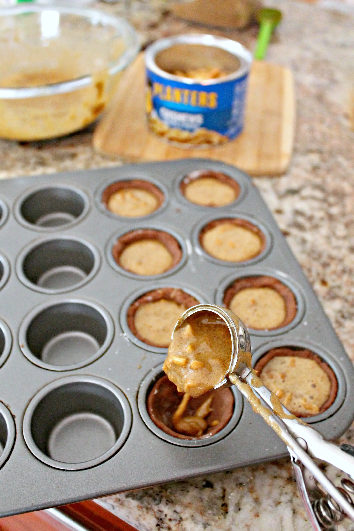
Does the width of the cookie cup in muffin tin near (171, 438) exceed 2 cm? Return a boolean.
True
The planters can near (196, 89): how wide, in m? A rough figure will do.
0.08 m.
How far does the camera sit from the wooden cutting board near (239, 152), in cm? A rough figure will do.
54 cm.
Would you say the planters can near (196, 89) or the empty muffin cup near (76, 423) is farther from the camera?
The planters can.
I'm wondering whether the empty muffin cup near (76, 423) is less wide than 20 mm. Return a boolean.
False
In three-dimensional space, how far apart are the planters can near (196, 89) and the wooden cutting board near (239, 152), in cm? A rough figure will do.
6 cm.
